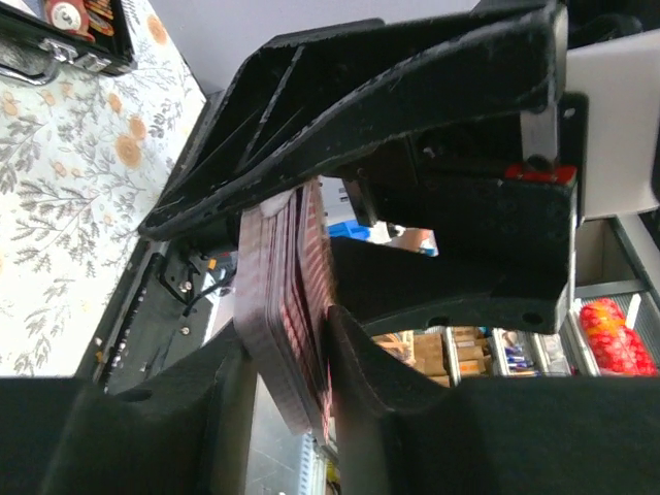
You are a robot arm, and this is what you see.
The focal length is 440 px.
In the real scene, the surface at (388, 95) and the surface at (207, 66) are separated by 69cm, point to point.
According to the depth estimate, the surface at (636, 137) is 13cm from the camera.
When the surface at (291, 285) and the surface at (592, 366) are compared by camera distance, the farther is the surface at (592, 366).
